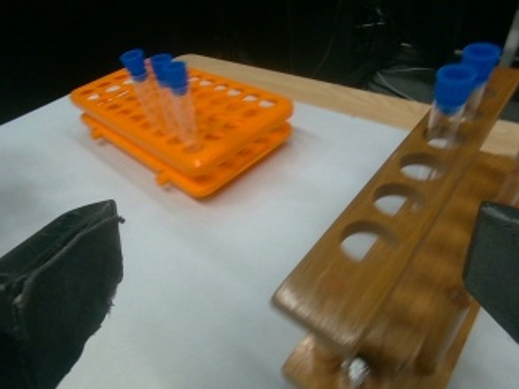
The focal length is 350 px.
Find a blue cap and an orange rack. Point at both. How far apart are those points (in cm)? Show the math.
Blue cap: at (482, 52), depth ≈ 18.0 cm
Orange rack: at (242, 114), depth ≈ 31.9 cm
Gap in the image plane ≈ 12.8 cm
Depth gap = 31.9 - 18.0 = 13.9 cm
Total distance = √(gap in the image plane² + depth gap²) = √(12.8² + 13.9²) = 18.9 cm
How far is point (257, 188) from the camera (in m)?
0.312
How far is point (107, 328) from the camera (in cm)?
22.6
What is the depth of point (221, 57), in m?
1.606
